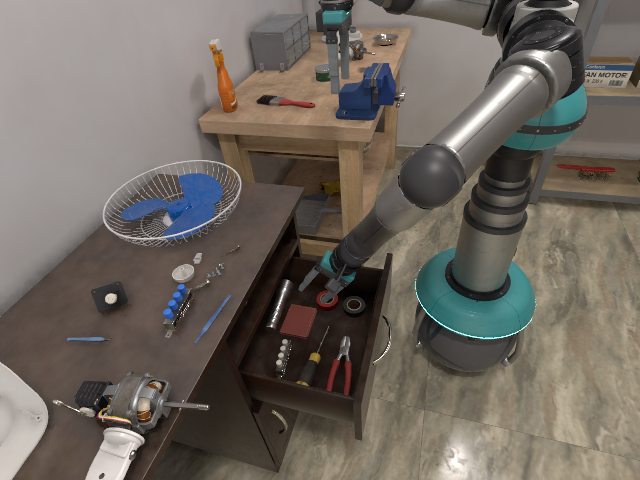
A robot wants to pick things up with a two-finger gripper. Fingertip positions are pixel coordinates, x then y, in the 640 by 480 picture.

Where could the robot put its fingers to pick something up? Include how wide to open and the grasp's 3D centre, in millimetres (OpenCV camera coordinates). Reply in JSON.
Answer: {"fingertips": [[156, 325], [195, 304]], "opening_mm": 75, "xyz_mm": [-270, 141, 710]}

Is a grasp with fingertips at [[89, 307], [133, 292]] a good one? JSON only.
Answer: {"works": true}

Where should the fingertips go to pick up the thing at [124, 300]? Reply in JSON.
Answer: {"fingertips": [[91, 299], [133, 295]]}

